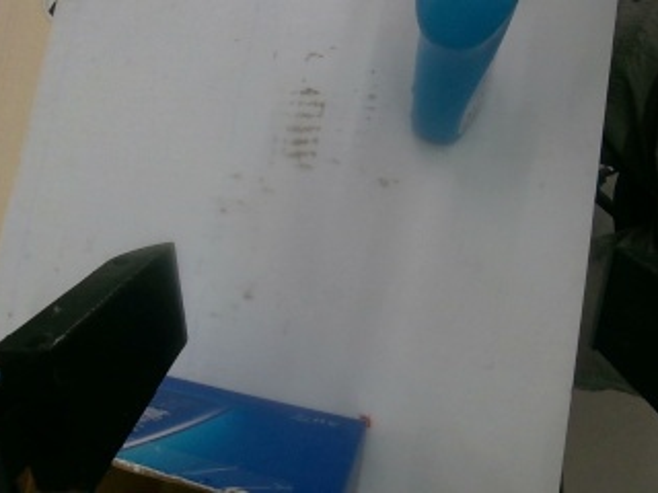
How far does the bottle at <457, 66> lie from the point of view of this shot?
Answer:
The camera is 24.2 cm from the bottle at <457, 66>.
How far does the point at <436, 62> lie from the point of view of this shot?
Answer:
The camera is 24.5 cm from the point at <436, 62>.
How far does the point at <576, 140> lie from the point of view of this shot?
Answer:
The camera is 34.3 cm from the point at <576, 140>.
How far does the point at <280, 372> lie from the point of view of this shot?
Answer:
The camera is 35.7 cm from the point at <280, 372>.
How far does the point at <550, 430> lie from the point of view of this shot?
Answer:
The camera is 32.0 cm from the point at <550, 430>.
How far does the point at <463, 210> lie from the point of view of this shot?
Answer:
The camera is 35.0 cm from the point at <463, 210>.
